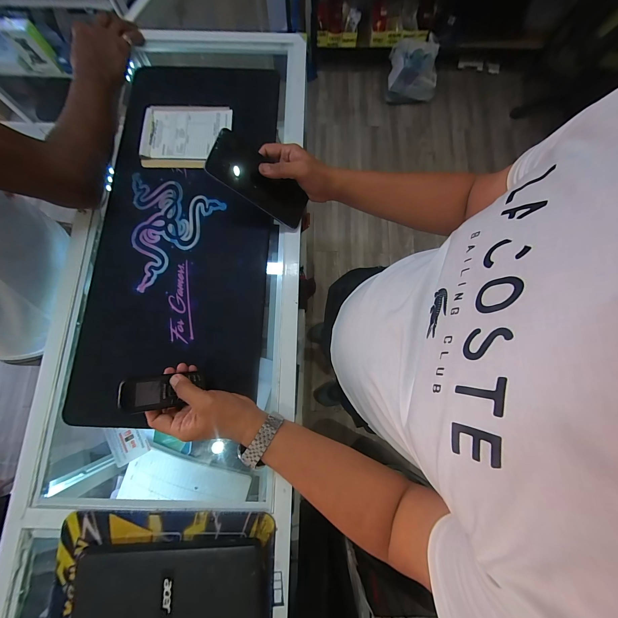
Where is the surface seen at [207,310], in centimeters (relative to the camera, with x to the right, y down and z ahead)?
(-17.0, 0.2, 44.6)

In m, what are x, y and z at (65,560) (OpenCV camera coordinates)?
(-0.337, 0.349, 0.369)

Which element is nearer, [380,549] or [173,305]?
[380,549]

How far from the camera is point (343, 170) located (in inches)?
17.37

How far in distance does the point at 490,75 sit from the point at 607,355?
2.647 metres

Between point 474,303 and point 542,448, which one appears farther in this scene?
point 474,303

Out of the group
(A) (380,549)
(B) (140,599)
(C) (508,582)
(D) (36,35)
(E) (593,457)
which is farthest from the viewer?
(D) (36,35)

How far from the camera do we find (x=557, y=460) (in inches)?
5.49

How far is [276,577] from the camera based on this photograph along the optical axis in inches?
14.51

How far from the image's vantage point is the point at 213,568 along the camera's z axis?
1.146 feet

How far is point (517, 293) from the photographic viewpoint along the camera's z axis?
190mm

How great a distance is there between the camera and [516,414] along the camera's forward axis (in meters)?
0.161

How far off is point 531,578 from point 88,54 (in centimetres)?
87.2

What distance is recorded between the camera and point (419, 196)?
1.422 feet

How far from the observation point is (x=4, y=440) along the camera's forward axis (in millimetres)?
1383

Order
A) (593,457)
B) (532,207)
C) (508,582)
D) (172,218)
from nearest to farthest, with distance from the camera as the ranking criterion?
(593,457) < (508,582) < (532,207) < (172,218)

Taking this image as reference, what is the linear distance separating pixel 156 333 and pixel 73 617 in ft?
1.265

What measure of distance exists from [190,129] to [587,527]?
69.8 cm

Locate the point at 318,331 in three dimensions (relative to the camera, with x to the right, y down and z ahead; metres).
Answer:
(0.051, 0.126, 1.482)

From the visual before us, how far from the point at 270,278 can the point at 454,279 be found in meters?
0.290

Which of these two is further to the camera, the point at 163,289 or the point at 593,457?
the point at 163,289

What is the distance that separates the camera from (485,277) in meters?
0.225

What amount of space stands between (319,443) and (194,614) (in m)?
0.260
